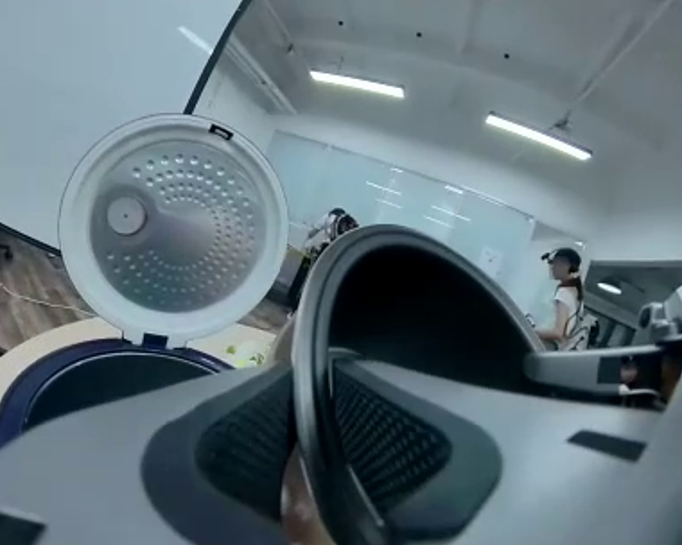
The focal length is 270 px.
What distance is point (474, 113) from the camera at? ~353 centimeters
So how far away from us is point (395, 67) in this picture? ~315 centimeters
Out of point (438, 2) and point (131, 316), which one is the farther away? point (438, 2)
Compute the norm of the vector from point (507, 276) to point (131, 316). ~429 centimeters
